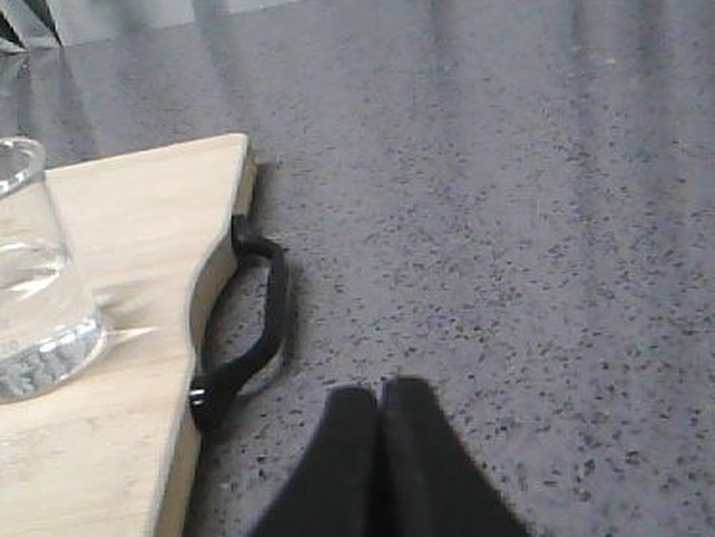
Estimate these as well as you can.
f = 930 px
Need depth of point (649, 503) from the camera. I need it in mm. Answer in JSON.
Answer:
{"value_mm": 205}
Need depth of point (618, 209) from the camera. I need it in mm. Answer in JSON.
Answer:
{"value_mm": 323}
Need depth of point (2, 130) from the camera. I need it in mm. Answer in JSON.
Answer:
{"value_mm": 562}
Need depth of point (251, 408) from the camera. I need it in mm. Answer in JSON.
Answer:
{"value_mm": 270}
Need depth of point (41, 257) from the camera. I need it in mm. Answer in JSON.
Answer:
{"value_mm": 257}
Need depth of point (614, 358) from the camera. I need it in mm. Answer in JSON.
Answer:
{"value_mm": 252}
